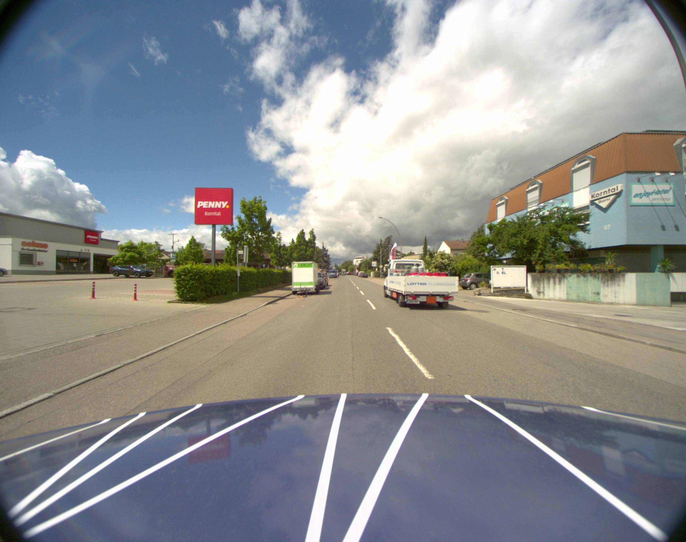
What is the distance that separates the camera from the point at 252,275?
685 inches

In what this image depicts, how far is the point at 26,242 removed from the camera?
90.6 ft

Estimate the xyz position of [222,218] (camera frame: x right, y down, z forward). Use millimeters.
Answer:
(-6609, -2999, 13098)

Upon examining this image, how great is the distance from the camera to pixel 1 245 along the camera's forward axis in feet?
87.6

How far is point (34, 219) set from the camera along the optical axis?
32287 mm

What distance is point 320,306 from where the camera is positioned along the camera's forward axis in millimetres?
11837

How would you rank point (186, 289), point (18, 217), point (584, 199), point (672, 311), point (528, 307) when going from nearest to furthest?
point (186, 289)
point (528, 307)
point (672, 311)
point (584, 199)
point (18, 217)

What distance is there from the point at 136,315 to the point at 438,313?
37.3 ft

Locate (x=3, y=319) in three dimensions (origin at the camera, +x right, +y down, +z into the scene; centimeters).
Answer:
(-1011, 137, 715)

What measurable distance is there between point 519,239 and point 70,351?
23.0m

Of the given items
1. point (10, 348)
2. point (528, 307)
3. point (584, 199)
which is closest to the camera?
point (10, 348)

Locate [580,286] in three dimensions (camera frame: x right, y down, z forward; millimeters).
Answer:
(15724, 851, 16059)

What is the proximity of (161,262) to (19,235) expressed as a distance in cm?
1846

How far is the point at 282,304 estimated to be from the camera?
43.5 ft

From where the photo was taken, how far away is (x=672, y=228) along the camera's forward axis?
16023 millimetres

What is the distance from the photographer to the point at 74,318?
772 cm

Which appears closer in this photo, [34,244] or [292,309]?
[292,309]

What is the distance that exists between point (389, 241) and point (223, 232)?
5689 cm

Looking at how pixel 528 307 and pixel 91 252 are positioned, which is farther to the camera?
pixel 91 252

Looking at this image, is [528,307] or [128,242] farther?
[128,242]

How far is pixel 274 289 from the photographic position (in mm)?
21487

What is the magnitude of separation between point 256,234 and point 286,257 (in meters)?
8.23

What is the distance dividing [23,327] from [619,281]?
28.8m
